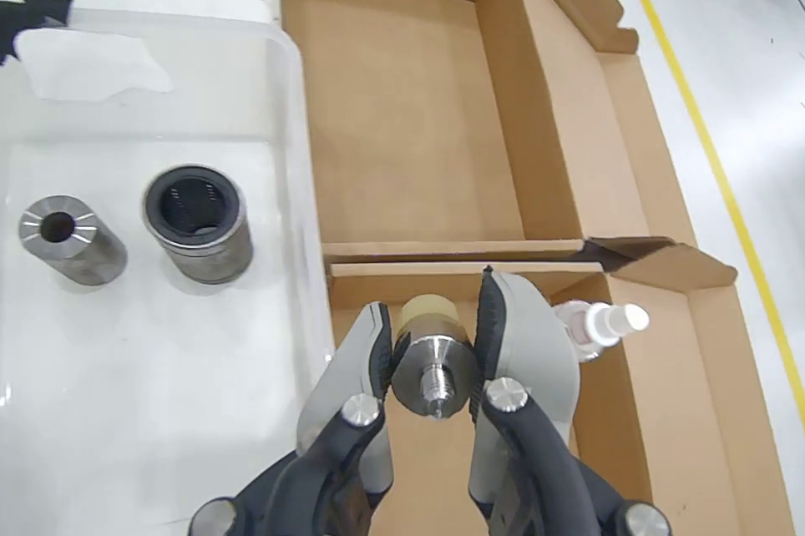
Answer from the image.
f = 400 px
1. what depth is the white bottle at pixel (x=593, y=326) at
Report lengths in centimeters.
I'd estimate 23.5cm.
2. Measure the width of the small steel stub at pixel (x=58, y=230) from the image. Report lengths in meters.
I'd put it at 0.038m.
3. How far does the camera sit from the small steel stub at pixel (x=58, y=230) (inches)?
Roughly 8.4in.
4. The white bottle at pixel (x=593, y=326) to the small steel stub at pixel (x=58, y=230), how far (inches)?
Approximately 12.2in.
